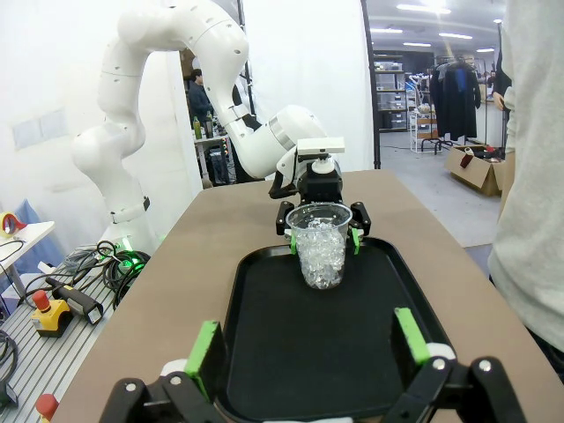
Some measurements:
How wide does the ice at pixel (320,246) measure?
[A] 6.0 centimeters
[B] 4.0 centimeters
A
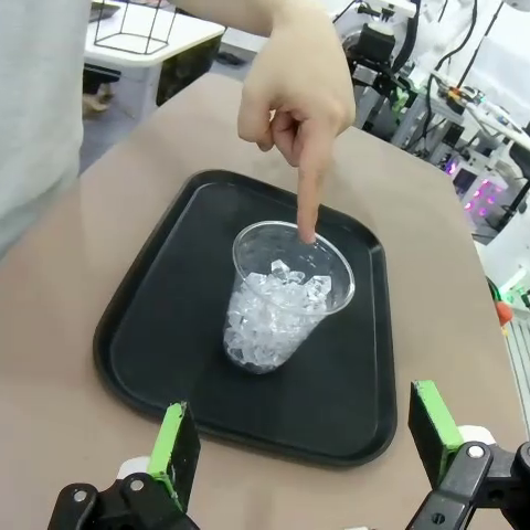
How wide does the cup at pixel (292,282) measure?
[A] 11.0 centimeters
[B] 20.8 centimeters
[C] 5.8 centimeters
A
